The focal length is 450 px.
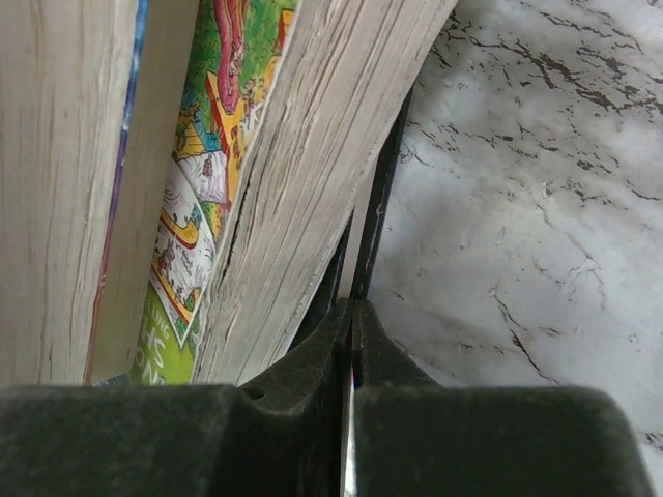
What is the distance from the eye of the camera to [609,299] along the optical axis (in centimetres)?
10.0

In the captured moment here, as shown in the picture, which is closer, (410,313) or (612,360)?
(612,360)

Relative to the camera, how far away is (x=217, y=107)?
11.0cm

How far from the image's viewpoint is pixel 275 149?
0.314ft

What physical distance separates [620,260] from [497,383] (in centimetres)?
4.9

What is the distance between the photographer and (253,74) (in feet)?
0.33

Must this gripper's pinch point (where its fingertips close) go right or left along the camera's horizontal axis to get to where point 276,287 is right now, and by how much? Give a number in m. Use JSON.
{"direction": "left", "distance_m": 0.021}

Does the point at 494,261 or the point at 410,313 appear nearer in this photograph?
the point at 494,261

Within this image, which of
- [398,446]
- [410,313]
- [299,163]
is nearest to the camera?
[398,446]

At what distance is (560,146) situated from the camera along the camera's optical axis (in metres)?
0.10

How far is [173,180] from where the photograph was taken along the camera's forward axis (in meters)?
0.13

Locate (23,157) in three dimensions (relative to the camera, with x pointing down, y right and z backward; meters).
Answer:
(-0.021, -0.073, -0.112)

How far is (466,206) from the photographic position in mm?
120

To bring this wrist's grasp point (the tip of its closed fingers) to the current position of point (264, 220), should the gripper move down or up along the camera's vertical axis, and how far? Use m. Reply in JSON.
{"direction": "up", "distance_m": 0.026}

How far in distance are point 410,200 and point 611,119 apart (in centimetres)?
5.6

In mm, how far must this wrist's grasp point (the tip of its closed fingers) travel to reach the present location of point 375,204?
35

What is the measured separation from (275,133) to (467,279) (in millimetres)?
67

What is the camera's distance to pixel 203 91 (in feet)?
0.37

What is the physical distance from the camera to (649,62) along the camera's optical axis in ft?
0.28

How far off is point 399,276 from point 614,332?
0.06 metres

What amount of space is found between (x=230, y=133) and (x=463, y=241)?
0.07 metres

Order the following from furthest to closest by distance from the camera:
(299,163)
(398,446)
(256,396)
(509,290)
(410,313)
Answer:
(410,313)
(509,290)
(299,163)
(256,396)
(398,446)

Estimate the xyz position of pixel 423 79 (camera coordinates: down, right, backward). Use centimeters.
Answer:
(-4.6, 2.5, -12.1)

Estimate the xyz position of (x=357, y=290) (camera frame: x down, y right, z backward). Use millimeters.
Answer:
(14, 9, -146)

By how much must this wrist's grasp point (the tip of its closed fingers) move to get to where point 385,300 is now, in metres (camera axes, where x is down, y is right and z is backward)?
(-0.002, 0.011, 0.003)

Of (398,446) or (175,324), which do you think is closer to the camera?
(398,446)
